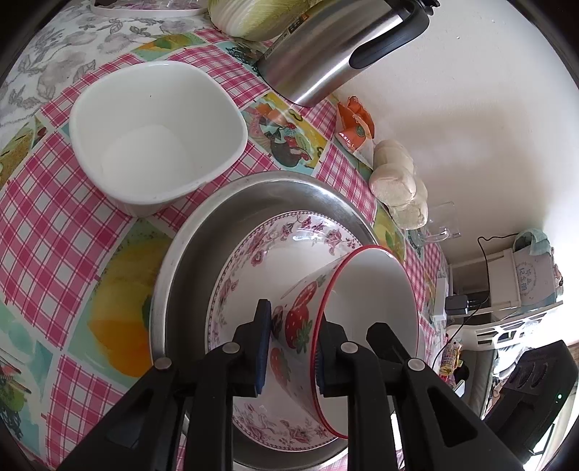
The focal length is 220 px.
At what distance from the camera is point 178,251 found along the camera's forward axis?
0.09 meters

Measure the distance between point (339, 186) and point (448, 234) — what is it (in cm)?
26.6

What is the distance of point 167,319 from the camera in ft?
0.28

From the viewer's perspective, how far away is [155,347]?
7.6 centimetres

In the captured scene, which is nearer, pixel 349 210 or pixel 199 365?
pixel 199 365

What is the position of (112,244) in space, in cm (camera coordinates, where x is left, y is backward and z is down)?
(12.1, -11.7, -0.3)

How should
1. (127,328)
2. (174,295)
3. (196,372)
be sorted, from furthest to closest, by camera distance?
(127,328) → (174,295) → (196,372)

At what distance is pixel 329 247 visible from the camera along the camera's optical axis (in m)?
0.19

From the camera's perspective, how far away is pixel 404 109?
0.38 m

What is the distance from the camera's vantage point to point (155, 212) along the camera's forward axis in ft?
0.45

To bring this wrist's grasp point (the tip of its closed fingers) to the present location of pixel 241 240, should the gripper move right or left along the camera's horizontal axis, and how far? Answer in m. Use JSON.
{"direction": "left", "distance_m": 0.025}

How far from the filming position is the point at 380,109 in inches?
15.94

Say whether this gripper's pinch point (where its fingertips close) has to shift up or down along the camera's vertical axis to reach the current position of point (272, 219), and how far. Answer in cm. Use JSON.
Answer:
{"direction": "up", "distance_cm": 5.3}

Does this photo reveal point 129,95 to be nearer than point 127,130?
Yes

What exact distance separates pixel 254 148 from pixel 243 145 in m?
0.09

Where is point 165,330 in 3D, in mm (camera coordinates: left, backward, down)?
(53, -81, 36)

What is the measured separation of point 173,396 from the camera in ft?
0.18

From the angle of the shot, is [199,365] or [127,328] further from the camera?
[127,328]

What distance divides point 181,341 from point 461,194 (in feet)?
2.32

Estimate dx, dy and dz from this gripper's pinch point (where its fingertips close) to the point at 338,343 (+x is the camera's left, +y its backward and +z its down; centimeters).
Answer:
(-2.1, 4.8, 0.3)

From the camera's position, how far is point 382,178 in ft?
1.04

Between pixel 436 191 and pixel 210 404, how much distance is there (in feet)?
2.24

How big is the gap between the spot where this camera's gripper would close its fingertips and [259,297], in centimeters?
2.8

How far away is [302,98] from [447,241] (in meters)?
0.70

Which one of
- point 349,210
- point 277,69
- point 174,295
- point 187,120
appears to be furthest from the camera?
point 277,69

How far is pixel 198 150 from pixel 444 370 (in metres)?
0.79

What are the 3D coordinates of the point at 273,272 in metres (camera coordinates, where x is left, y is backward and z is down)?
(0.011, -0.159, 0.017)
